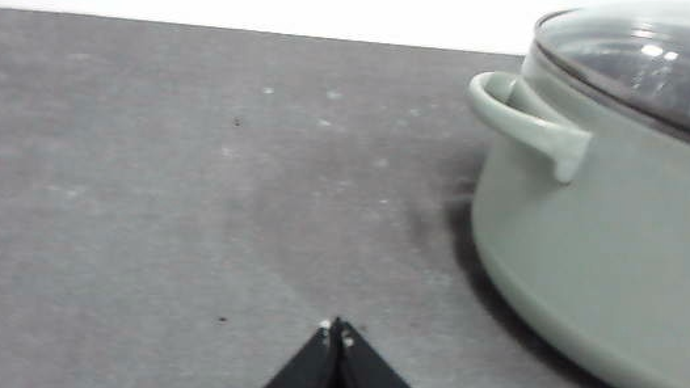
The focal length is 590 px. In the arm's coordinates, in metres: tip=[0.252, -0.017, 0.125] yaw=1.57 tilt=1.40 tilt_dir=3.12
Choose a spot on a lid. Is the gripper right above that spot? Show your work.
Lid: at (672, 60)
Where the gripper would land: below the image
Gap right in the image: about 0.209 m
Gap up in the image: about 0.272 m
Image right, in the arm's axes = (cos(yaw), sin(yaw)) = (cos(1.57), sin(1.57)) = (0.001, 1.000)
Image up, in the arm's axes = (-sin(yaw), cos(yaw)) = (-1.000, 0.001)
Move = gap right * image right + gap up * image up = 0.209 * (0.001, 1.000) + 0.272 * (-1.000, 0.001) = (-0.272, 0.209) m
New position = tip + move = (0.252, -0.017) + (-0.272, 0.209) = (-0.020, 0.192) m
Distance to move = sqrt((-0.272)^2 + 0.209^2) = 0.343 m
Lined up (within 0.02 m)? 0.343 >= 0.02, so no
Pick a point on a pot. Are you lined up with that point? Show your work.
Pot: at (610, 202)
Where the gripper would land: below the image
Gap right in the image: about 0.117 m
Gap up in the image: about 0.117 m
Image right, in the arm's axes = (cos(yaw), sin(yaw)) = (cos(1.57), sin(1.57)) = (0.001, 1.000)
Image up, in the arm's axes = (-sin(yaw), cos(yaw)) = (-1.000, 0.001)
Move = gap right * image right + gap up * image up = 0.117 * (0.001, 1.000) + 0.117 * (-1.000, 0.001) = (-0.117, 0.117) m
New position = tip + move = (0.252, -0.017) + (-0.117, 0.117) = (0.135, 0.100) m
Distance to move = sqrt((-0.117)^2 + 0.117^2) = 0.165 m
Lined up (within 0.02 m)? 0.165 >= 0.02, so no
